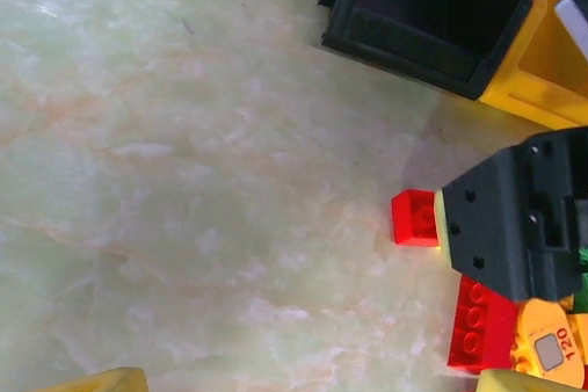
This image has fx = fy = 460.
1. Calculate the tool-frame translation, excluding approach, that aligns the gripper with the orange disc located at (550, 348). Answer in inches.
5.7 to the right, 5.2 down
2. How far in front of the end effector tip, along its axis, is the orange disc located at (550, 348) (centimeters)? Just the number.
13.8
